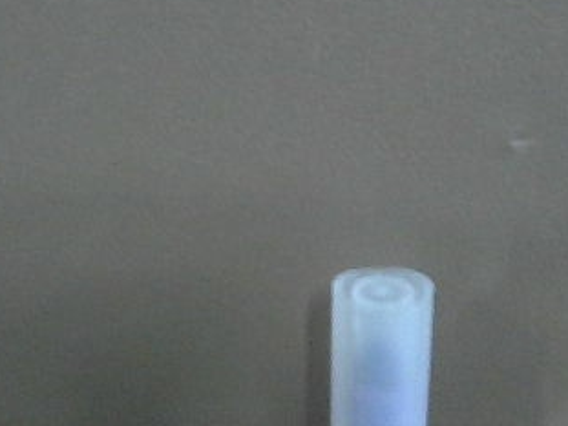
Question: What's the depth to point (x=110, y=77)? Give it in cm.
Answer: 16.8

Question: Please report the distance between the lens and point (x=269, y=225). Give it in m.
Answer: 0.175

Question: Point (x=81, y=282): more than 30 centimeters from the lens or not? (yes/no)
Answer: no

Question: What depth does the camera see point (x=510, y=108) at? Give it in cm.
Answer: 16.5

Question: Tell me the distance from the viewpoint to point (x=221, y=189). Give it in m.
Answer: 0.173

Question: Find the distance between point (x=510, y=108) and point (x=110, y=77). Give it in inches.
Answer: 3.1

